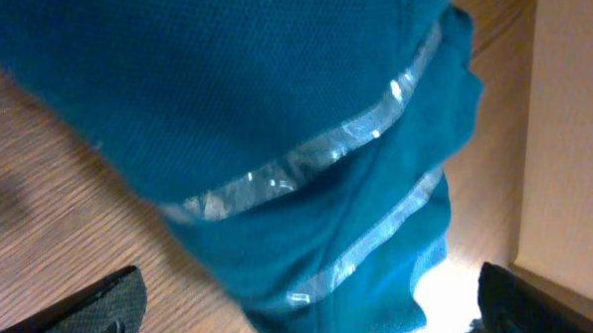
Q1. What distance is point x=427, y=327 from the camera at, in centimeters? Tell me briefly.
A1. In camera coordinates, point x=427, y=327 has a depth of 34.5 centimeters.

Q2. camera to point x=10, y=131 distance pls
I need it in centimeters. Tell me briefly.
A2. In this image, the depth of point x=10, y=131 is roughly 9.4 centimeters.

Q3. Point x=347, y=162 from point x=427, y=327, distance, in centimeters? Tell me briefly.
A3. Point x=347, y=162 and point x=427, y=327 are 32.6 centimeters apart.

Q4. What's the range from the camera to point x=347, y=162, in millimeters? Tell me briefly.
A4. From where the picture was taken, point x=347, y=162 is about 100 millimeters away.

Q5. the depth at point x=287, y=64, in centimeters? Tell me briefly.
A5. Point x=287, y=64 lies at roughly 7.3 centimeters from the camera.

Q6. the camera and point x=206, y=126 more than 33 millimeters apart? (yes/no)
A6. Yes

